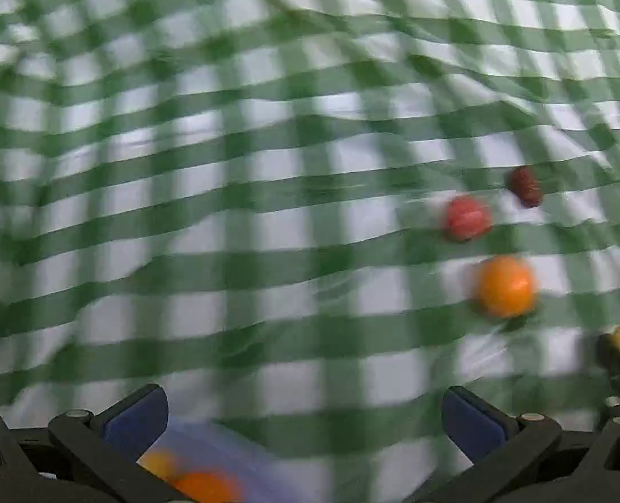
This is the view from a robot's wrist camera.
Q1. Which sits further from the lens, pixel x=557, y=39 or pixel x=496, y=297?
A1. Pixel x=557, y=39.

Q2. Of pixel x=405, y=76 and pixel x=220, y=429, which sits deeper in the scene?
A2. Pixel x=405, y=76.

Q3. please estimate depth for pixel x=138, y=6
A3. Approximately 32.1 centimeters.

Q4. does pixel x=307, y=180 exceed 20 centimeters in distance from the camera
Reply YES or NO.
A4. YES.

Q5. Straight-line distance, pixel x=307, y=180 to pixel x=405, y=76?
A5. Approximately 12.5 centimeters.

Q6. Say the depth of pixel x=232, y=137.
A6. Approximately 33.4 centimeters.

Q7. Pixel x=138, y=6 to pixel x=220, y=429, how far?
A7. Approximately 36.2 centimeters.

